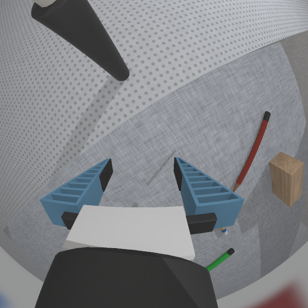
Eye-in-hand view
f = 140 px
* **the pencil seen at (253, 150) left or right of hand:** Right.
* **the marker seen at (220, 259) left or right of hand:** Right.
* **the drill bit left or right of hand:** Right.
* **the marker seen at (220, 259) above/below tool axis (wrist cam):** Down: 28.2 cm.
* **Up/down to aim the jaws at the drill bit (camera frame):** Down.
